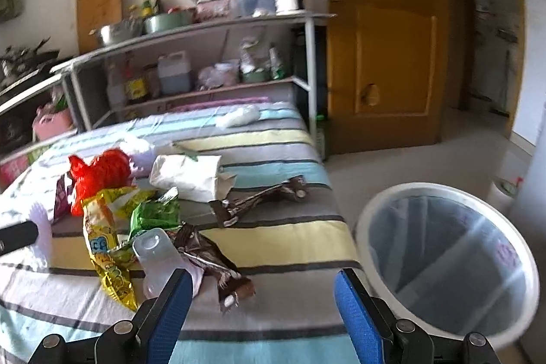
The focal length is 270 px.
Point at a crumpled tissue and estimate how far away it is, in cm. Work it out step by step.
Position in the image: (239, 116)
Edge pixels: (215, 125), (259, 110)
Size in the image = sqrt((259 - 215)^2 + (125 - 110)^2) = 46 px
Physical size: about 7.4 cm
Depth = focal length * physical size / size in the image = 270 * 7.4 / 46 = 43.4 cm
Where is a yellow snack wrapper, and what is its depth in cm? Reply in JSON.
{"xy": [103, 249], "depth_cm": 19.1}
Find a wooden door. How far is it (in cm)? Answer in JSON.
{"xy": [384, 38], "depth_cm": 101.0}
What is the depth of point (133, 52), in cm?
108.6
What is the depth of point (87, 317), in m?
0.157
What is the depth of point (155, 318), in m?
0.078
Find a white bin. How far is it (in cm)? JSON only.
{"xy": [449, 258], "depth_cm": 32.6}
